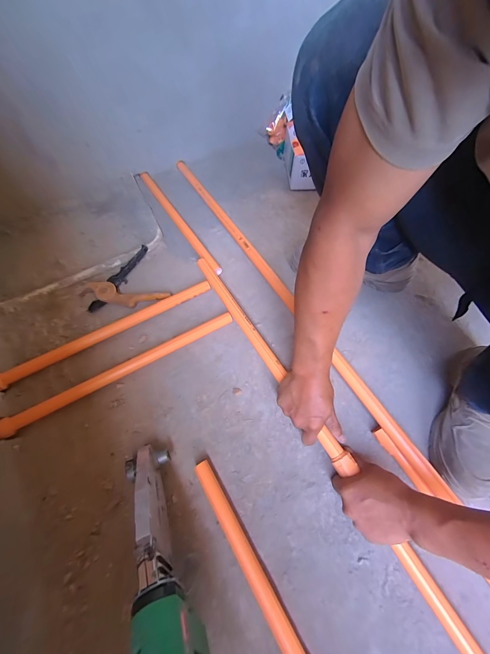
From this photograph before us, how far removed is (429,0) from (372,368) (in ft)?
1.688

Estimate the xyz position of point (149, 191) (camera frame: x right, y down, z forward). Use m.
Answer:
(-0.295, -0.416, 0.814)

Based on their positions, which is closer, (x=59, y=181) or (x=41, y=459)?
(x=41, y=459)

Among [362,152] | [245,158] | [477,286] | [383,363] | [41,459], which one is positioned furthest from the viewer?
[245,158]

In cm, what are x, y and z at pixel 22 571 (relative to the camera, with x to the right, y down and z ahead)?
(-31.8, 34.9, 37.7)

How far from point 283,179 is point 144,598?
3.242ft

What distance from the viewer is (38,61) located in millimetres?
579

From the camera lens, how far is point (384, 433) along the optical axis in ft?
1.508

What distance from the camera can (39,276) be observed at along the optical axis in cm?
65.2

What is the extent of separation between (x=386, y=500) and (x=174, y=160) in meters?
1.001

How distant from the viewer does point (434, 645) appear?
0.363 meters

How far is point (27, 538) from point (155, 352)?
1.097 feet

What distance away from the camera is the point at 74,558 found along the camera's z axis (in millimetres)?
398

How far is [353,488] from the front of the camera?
15.38 inches

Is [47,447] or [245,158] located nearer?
[47,447]

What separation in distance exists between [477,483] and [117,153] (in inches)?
43.17

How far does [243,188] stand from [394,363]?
67.5cm

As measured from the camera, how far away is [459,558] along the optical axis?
29.8 cm

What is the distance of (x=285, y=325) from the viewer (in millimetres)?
592

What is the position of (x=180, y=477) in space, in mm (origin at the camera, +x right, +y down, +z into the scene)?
(-110, 260, 456)

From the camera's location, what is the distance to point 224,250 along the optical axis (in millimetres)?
706

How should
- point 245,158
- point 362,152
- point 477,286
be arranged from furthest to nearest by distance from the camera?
1. point 245,158
2. point 477,286
3. point 362,152

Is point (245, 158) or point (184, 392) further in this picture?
point (245, 158)
